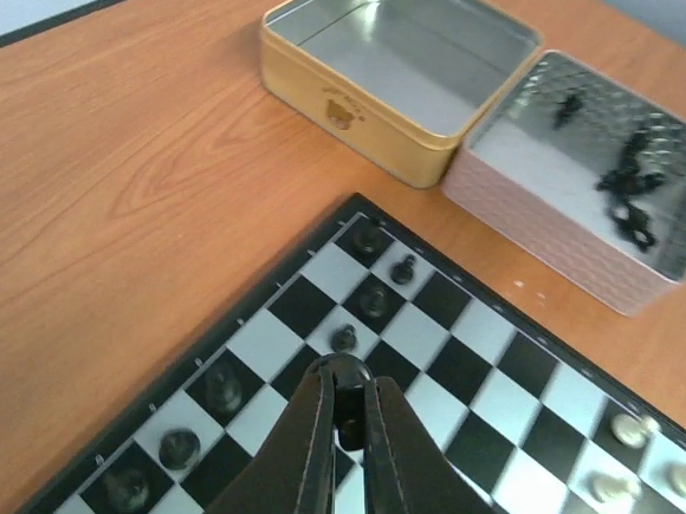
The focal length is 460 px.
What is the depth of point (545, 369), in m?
0.281
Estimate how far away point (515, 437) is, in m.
0.256
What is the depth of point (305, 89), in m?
0.363
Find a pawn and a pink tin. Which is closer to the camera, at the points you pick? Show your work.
Pawn: at (633, 430), depth ~ 26.1 cm
Pink tin: at (573, 153), depth ~ 40.7 cm
Compare the depths: 26.1 < 40.7
Answer: pawn
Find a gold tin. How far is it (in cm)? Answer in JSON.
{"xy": [390, 56], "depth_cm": 44.3}
